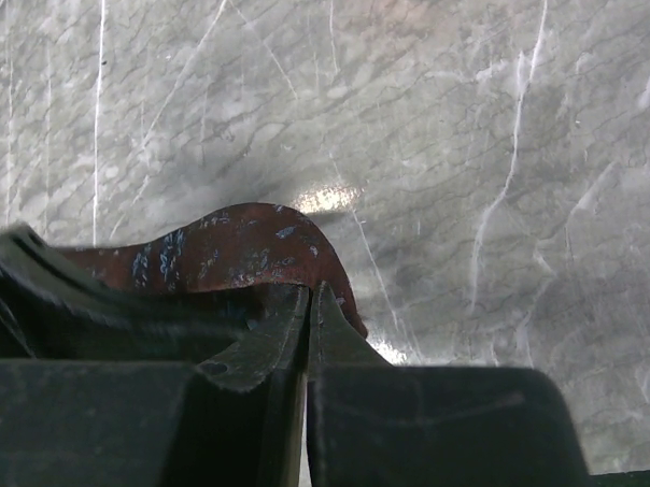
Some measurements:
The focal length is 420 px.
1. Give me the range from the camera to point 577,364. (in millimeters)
Maybe 174 millimeters.
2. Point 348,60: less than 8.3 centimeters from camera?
Nope.
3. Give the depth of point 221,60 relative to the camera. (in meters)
Somewhere near 0.220 meters.
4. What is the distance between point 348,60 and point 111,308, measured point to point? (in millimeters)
About 149 millimeters, straight-line.
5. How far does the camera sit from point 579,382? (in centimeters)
About 17.4 centimeters from the camera.
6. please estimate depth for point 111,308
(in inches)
About 6.4 inches from the camera.
